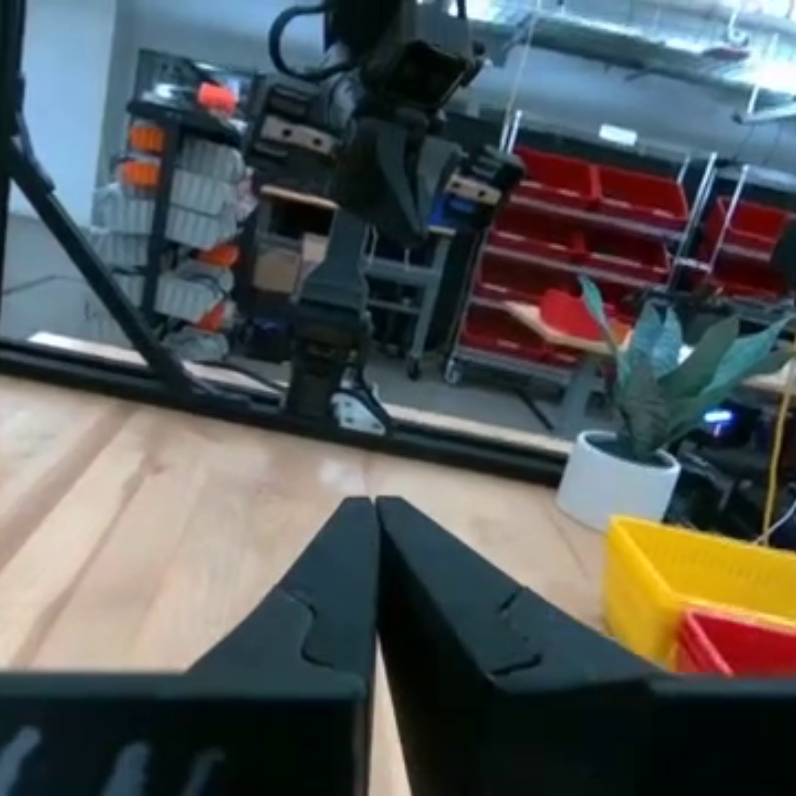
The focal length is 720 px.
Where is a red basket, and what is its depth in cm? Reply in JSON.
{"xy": [640, 197], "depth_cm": 414.1}
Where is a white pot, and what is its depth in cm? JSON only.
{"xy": [611, 485], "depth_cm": 66.0}
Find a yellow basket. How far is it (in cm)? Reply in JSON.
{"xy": [679, 560], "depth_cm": 51.6}
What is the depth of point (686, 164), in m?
4.225
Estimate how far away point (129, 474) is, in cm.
58.7
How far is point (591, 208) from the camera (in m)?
4.076
